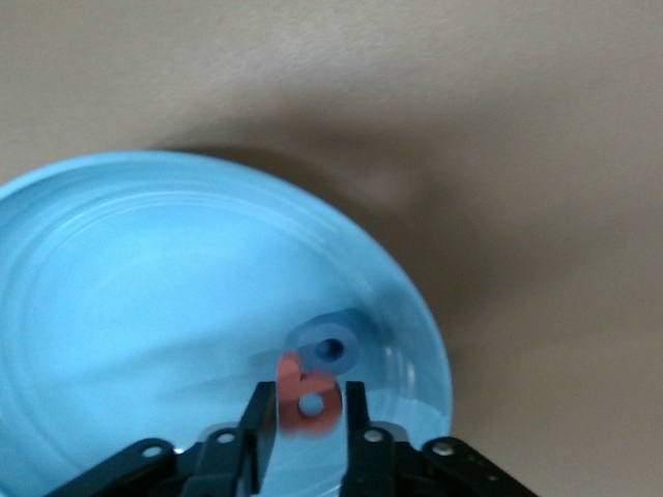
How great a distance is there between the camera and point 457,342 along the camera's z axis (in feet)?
0.558

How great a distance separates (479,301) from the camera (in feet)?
0.535

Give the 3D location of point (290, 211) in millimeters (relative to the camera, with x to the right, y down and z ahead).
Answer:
(-15, -14, 136)

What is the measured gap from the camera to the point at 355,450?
11.0cm

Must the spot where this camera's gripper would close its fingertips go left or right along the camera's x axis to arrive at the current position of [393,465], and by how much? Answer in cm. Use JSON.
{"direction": "right", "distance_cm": 2.5}

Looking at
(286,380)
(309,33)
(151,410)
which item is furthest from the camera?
(151,410)

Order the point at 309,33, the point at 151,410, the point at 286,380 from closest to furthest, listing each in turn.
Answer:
the point at 309,33 → the point at 286,380 → the point at 151,410

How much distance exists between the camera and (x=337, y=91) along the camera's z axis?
13.6 centimetres

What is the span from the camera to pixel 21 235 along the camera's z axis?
139 millimetres

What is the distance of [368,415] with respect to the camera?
0.436 feet

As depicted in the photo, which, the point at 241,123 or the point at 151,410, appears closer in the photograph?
the point at 241,123

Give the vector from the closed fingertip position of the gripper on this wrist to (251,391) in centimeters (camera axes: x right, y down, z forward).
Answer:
(-2.5, -0.3, 0.7)

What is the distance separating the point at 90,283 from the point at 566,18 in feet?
0.629

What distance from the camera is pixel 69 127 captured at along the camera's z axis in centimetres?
14.1

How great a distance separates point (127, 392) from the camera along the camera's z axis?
17.2 centimetres

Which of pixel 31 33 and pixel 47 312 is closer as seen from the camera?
pixel 31 33

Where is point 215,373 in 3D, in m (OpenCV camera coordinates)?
(-0.050, 0.051, 0.168)

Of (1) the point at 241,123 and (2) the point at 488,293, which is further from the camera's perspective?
(2) the point at 488,293

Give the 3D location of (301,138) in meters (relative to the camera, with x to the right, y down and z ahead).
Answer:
(-0.012, -0.040, 0.141)

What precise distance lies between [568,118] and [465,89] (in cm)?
3.8

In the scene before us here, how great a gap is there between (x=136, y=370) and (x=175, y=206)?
0.077 metres

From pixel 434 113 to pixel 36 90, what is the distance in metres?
0.137

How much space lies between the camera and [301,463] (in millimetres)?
181

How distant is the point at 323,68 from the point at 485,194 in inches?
2.86

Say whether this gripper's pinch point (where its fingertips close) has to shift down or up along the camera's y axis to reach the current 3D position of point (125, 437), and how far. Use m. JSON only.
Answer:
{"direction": "down", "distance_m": 0.021}

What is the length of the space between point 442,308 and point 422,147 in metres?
0.065

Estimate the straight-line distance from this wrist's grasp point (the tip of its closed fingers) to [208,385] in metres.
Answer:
0.044
